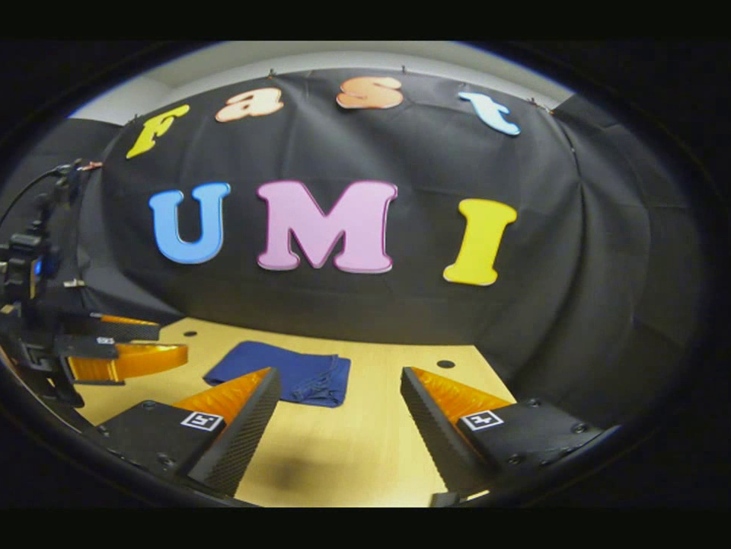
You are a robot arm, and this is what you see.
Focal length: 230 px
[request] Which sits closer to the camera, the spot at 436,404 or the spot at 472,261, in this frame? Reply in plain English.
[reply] The nearer one is the spot at 436,404.
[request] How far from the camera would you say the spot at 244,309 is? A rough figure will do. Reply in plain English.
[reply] I'd estimate 64 cm.
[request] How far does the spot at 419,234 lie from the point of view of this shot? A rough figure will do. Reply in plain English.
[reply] Looks like 54 cm.
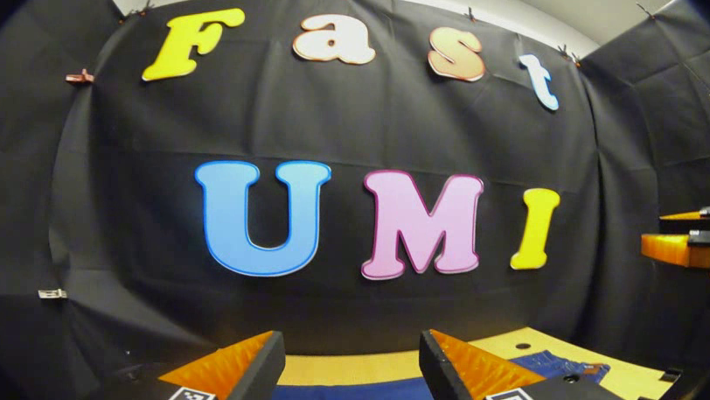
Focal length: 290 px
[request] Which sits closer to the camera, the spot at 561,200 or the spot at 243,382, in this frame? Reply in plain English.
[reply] The nearer one is the spot at 243,382.
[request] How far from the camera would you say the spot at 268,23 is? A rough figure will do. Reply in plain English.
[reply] I'd estimate 63 cm.
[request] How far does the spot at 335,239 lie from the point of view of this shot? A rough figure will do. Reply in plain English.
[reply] Looks like 66 cm.
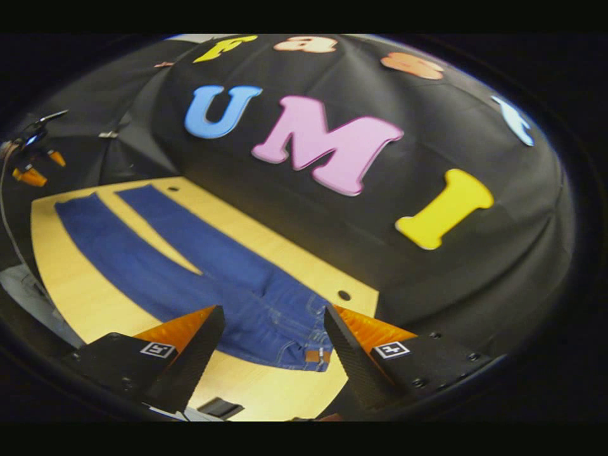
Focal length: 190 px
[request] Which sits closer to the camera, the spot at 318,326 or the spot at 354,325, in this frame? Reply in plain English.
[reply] The nearer one is the spot at 354,325.
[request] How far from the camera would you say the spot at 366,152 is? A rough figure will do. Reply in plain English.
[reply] I'd estimate 50 cm.
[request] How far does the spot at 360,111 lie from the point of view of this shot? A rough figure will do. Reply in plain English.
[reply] Looks like 44 cm.
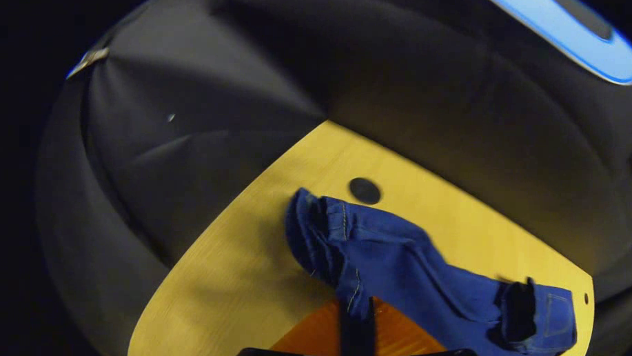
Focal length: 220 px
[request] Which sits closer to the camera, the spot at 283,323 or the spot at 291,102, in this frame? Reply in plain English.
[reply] The nearer one is the spot at 283,323.
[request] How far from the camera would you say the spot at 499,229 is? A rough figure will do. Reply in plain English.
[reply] I'd estimate 31 cm.
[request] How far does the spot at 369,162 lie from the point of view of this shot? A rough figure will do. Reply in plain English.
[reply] Looks like 37 cm.
